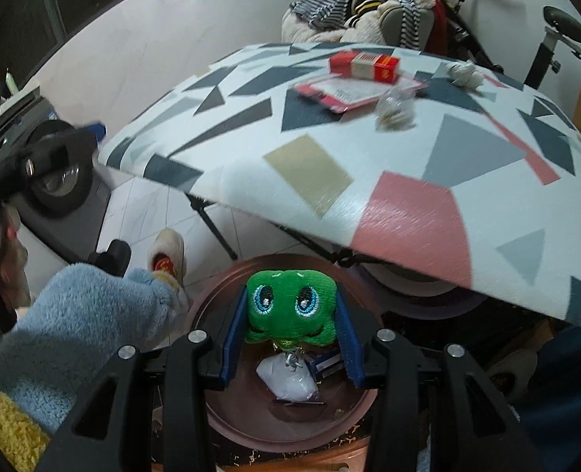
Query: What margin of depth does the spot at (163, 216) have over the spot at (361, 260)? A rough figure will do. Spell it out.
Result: five hundred seventy-one millimetres
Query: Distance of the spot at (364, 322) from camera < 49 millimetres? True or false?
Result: false
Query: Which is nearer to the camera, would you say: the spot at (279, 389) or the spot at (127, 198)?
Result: the spot at (279, 389)
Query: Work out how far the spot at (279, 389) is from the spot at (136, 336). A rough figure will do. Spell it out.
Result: two hundred seventy-nine millimetres
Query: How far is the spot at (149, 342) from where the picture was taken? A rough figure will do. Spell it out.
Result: three hundred eighty-five millimetres
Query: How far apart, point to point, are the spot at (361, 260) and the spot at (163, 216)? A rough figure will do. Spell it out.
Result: eight hundred ninety-two millimetres
